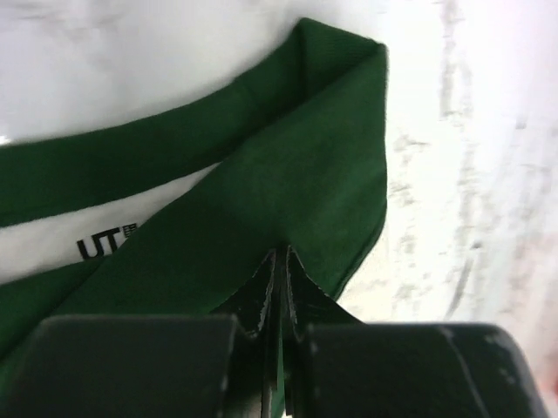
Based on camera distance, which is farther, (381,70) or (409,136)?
(409,136)

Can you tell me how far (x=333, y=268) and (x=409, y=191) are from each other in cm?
5.9

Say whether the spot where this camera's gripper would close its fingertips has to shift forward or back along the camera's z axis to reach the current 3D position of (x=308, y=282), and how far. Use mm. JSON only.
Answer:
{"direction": "back", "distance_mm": 51}

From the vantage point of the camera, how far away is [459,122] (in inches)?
7.25

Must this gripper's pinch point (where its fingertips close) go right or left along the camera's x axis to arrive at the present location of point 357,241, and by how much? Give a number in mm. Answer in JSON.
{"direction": "right", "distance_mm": 39}

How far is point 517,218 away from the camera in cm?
25.1

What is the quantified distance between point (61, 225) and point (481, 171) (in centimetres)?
22.1

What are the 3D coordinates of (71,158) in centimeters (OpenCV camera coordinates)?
(-6.5, -1.6, 10.4)

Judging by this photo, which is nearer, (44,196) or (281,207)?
(44,196)

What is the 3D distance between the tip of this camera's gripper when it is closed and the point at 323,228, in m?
0.026

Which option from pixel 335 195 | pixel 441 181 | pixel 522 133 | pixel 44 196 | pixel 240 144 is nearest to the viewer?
pixel 44 196

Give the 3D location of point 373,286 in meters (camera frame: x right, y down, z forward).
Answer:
(0.052, 0.044, 0.198)

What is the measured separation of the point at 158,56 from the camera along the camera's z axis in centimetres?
10.7

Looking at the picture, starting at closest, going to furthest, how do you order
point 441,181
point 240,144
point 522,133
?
point 240,144 → point 441,181 → point 522,133

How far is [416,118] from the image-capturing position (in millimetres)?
168

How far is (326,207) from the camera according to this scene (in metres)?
0.158

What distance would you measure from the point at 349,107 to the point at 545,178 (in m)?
0.199

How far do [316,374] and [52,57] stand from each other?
11.0cm

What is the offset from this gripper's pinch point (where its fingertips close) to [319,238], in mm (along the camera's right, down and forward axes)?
(19, -5, 15)

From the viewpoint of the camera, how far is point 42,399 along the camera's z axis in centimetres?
2.9

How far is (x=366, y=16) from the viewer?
0.136 m

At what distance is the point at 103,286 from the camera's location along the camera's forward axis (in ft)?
0.390

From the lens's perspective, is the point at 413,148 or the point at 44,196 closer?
the point at 44,196

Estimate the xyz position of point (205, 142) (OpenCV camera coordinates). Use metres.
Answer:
(-0.028, -0.025, 0.123)

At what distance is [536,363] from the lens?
398mm

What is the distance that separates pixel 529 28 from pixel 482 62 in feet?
0.125

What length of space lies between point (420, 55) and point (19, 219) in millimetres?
170
